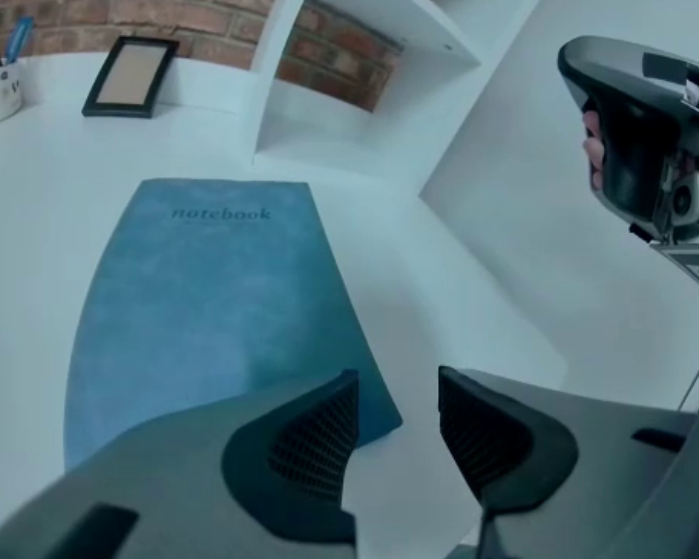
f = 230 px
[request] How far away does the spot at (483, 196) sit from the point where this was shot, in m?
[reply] 0.570
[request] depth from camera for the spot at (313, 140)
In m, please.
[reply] 0.348
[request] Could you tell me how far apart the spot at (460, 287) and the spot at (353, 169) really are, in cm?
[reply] 22.9
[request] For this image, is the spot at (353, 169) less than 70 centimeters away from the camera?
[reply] yes
